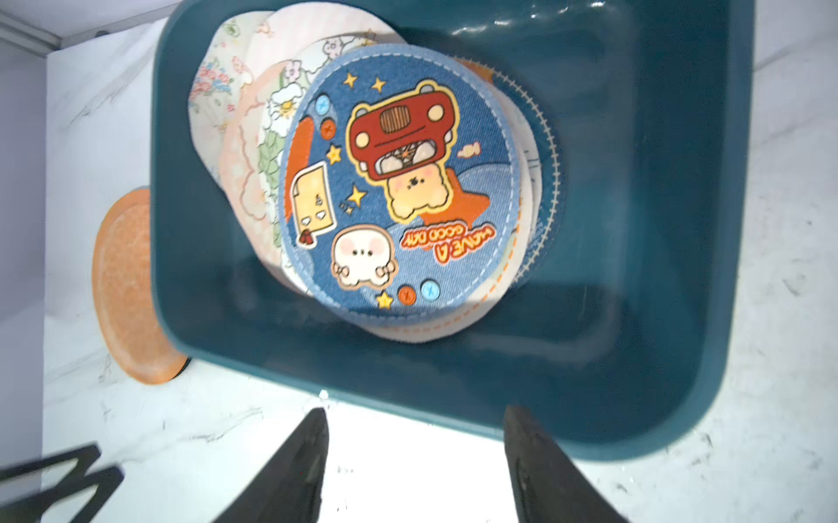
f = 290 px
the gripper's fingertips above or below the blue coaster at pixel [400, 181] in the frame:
Below.
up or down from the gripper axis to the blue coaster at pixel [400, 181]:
Up.
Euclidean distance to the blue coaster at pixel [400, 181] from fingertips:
14 centimeters.
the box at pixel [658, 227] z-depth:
15 centimeters.
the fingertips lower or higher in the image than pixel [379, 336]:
Lower.
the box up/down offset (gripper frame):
3 centimeters up.
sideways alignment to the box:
13 centimeters to the right.
